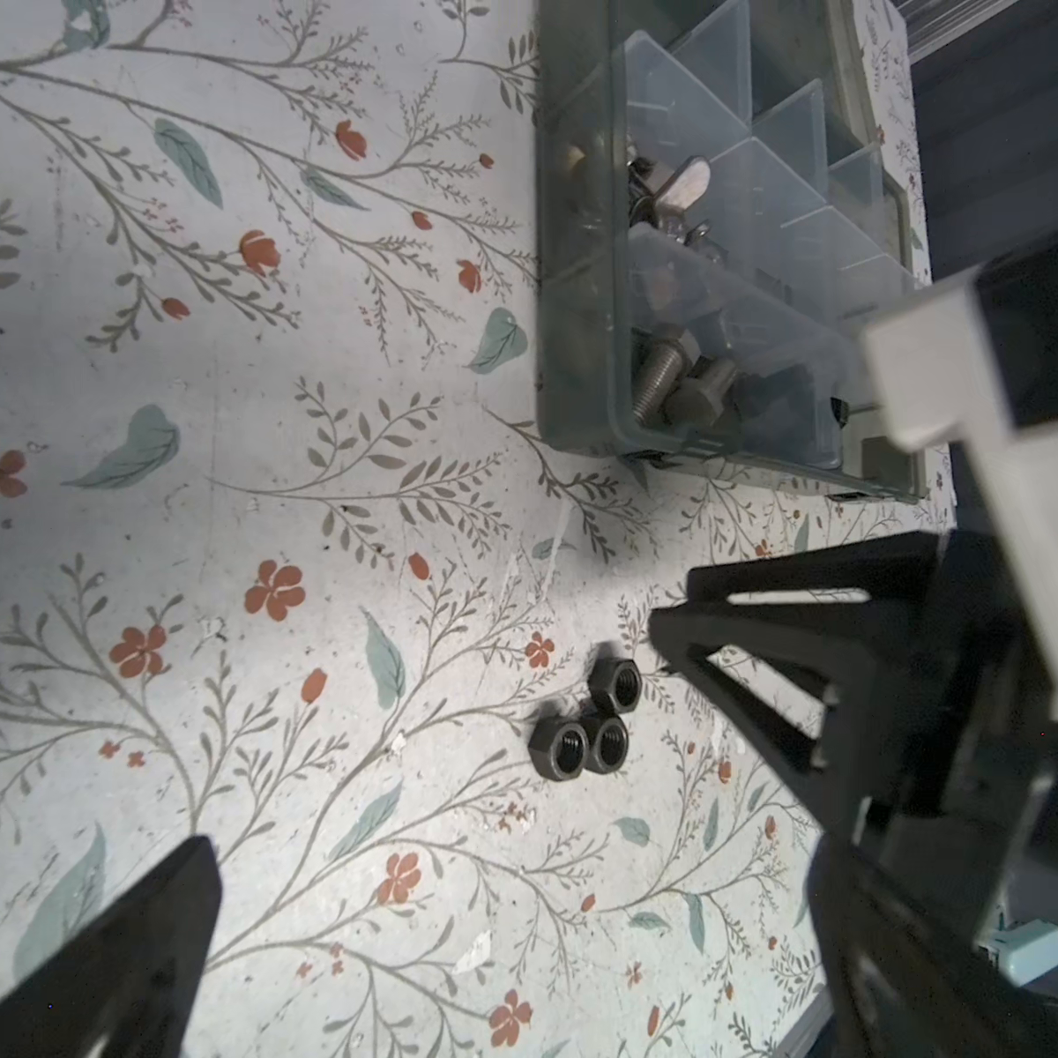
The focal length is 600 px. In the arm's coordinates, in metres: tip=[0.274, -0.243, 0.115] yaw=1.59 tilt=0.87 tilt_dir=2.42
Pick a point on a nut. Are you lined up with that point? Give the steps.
Nut: at (614, 677)
Going straight down, the gripper lands at: (287, 759)
Error right in the picture ≈ 0.128 m
Error up in the picture ≈ 0.015 m
Picture right, in the arm's axes = (cos(yaw), sin(yaw)) = (cos(1.59), sin(1.59)) = (-0.019, 1.000)
Picture up, in the arm's axes = (-sin(yaw), cos(yaw)) = (-1.000, -0.019)
Move = error right · picture right + error up · picture up = 0.128 · (-0.019, 1.000) + 0.015 · (-1.000, -0.019) = (-0.017, 0.128) m
Goal = tip + move = (0.274, -0.243) + (-0.017, 0.128) = (0.257, -0.115) m
Length of the move = √((-0.017)² + 0.128²) = 0.129 m
Lined up (within 0.02 m)? 0.129 ≥ 0.02, so no
